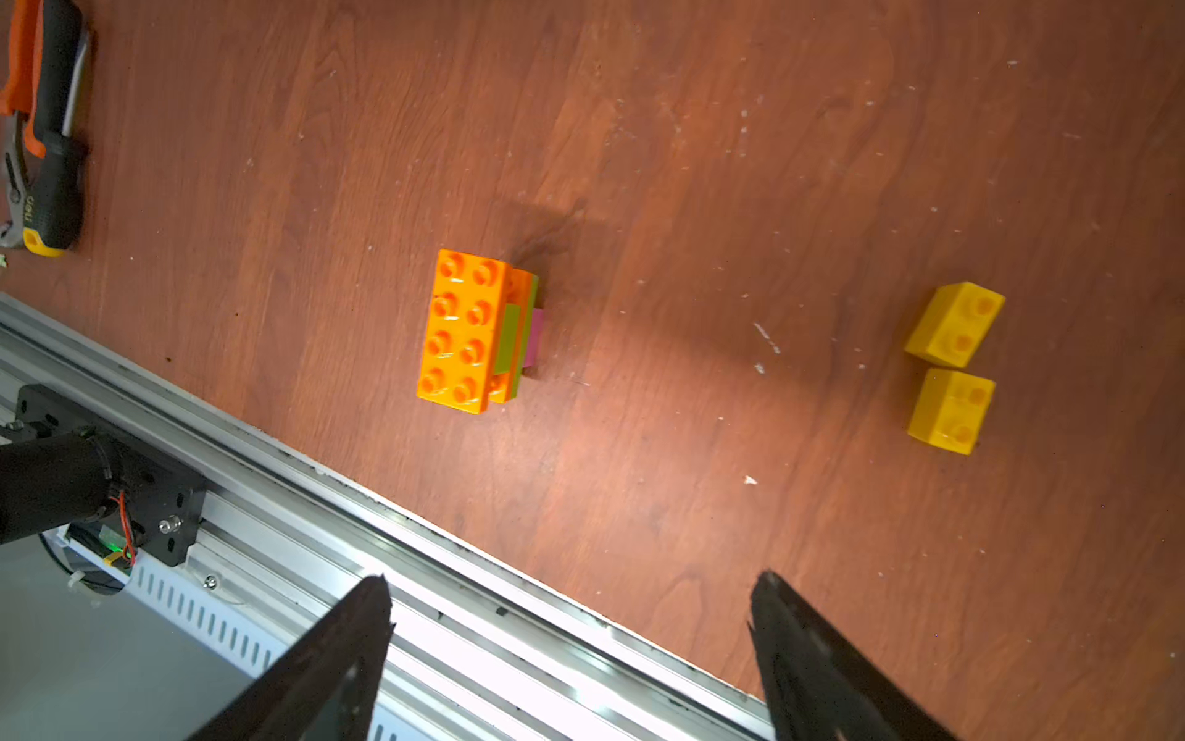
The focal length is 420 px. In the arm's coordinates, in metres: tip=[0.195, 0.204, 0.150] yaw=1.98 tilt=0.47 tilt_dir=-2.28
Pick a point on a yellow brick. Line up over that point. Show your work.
Yellow brick: at (964, 307)
Going straight down, the gripper lands at: (631, 449)
Offset right in the image ≈ 0.144 m
Offset up in the image ≈ 0.070 m
Image right, in the arm's axes = (cos(yaw), sin(yaw)) = (cos(1.98), sin(1.98)) = (-0.398, 0.917)
Image up, in the arm's axes = (-sin(yaw), cos(yaw)) = (-0.917, -0.398)
Move = offset right × image right + offset up × image up = 0.144 × (-0.398, 0.917) + 0.070 × (-0.917, -0.398) = (-0.122, 0.104) m
New position = tip + move = (0.195, 0.204) + (-0.122, 0.104) = (0.073, 0.308) m
Length of the move = √((-0.122)² + 0.104²) = 0.160 m
Lined up to begin with (within 0.02 m)? 0.160 ≥ 0.02, so no
